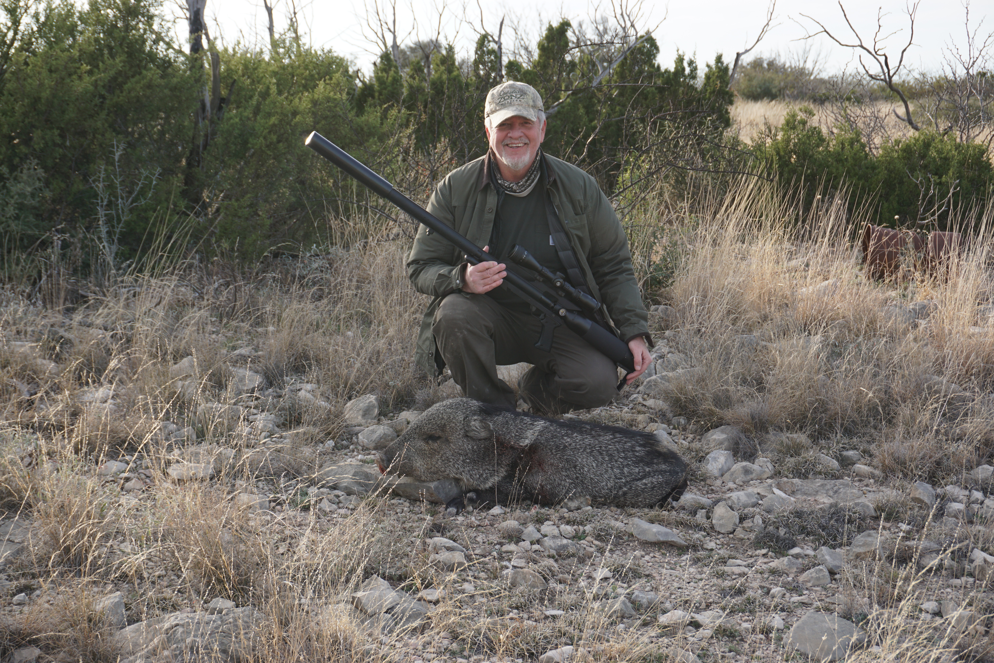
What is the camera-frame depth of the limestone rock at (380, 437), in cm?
396.5
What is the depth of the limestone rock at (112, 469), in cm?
330.5
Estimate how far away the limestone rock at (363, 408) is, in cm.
425.0
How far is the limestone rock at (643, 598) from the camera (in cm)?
256.8
